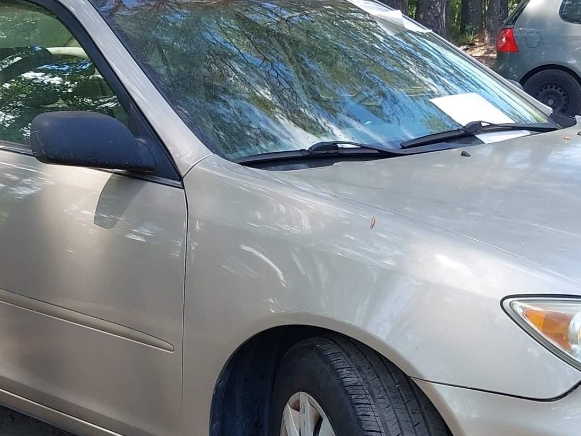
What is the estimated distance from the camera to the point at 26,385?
3.61 meters

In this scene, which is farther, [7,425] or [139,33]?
[7,425]

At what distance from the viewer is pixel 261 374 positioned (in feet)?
10.1

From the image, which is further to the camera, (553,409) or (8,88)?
(8,88)

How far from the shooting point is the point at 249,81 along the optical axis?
11.4 ft

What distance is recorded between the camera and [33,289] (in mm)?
3473

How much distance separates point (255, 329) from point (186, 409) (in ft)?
1.29

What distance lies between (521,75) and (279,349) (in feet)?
32.3

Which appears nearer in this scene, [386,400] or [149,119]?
[386,400]

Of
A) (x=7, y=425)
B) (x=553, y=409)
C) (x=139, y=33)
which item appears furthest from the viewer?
(x=7, y=425)

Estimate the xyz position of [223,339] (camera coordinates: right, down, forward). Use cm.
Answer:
(-18, 32, 293)

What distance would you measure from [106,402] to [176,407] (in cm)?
33

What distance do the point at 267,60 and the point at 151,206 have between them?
2.32 feet

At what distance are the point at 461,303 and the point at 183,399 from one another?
940mm

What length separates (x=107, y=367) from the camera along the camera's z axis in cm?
330

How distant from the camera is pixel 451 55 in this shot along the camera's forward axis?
14.0ft

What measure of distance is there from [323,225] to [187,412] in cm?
69

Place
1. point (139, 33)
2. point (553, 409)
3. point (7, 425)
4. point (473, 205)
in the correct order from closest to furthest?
point (553, 409) → point (473, 205) → point (139, 33) → point (7, 425)

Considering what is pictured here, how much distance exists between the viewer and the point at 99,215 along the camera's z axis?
327cm

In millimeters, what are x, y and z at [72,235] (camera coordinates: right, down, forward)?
(-640, 53, 3337)

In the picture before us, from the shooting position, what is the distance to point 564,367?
2368mm

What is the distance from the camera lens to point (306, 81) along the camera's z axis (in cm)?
356

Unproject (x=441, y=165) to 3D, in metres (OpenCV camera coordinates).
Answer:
(0.43, -0.15, 3.25)
